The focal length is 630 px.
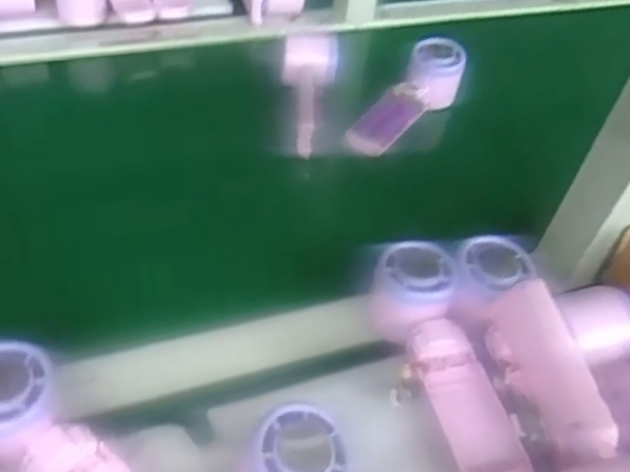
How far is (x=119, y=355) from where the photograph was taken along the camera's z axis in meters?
0.450

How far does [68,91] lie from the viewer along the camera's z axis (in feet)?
2.462

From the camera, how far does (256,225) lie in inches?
35.35

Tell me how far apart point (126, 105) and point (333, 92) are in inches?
10.30

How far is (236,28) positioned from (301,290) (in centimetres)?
36.4

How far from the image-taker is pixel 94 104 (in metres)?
0.760

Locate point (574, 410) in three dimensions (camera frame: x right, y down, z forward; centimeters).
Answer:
(15.3, 10.3, 38.1)

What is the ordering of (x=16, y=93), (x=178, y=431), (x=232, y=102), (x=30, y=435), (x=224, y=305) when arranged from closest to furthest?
(x=30, y=435), (x=178, y=431), (x=16, y=93), (x=232, y=102), (x=224, y=305)

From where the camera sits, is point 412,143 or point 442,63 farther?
point 412,143

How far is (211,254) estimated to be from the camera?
899 millimetres

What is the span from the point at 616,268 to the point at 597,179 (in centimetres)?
7.9

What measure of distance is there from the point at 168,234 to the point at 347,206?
0.826 ft

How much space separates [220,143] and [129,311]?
268 millimetres

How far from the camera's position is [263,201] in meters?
0.886

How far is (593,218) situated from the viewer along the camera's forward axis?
1.536 feet

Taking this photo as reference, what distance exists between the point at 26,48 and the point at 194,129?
230mm

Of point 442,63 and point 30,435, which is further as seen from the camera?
point 442,63

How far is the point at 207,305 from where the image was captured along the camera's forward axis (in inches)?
35.93

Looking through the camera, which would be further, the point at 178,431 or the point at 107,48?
the point at 107,48

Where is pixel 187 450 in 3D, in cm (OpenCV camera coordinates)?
(-7.7, 12.8, 37.3)

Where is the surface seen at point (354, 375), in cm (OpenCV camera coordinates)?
(2.6, 9.3, 42.3)

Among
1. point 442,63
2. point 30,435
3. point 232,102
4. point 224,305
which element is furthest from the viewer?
point 224,305

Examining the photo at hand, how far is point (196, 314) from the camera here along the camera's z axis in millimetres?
910
